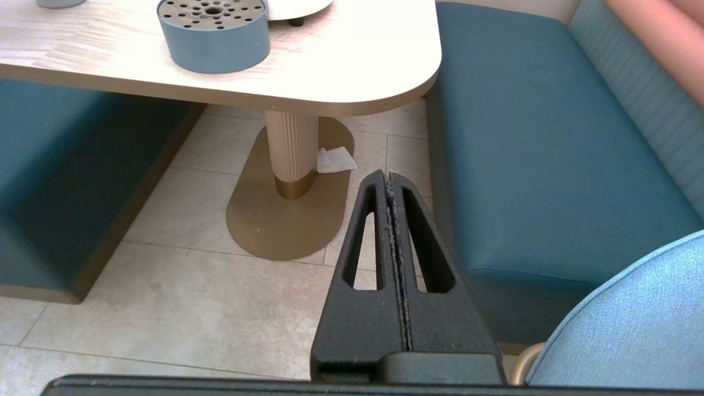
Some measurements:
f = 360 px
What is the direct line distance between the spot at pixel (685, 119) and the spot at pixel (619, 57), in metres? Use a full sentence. Between the spot at pixel (685, 119) and the spot at pixel (619, 57), the distance is 0.320 m.
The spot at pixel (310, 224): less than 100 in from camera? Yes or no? yes
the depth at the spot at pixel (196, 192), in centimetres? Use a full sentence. The spot at pixel (196, 192) appears at a camera distance of 117.6 cm.
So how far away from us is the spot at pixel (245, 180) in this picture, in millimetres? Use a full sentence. The range from the camera to the spot at pixel (245, 180) is 1229 mm.
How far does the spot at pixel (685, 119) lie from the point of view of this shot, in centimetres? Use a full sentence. From the lens, the spot at pixel (685, 119) is about 77.1 cm away.
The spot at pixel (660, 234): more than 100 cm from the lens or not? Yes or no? no
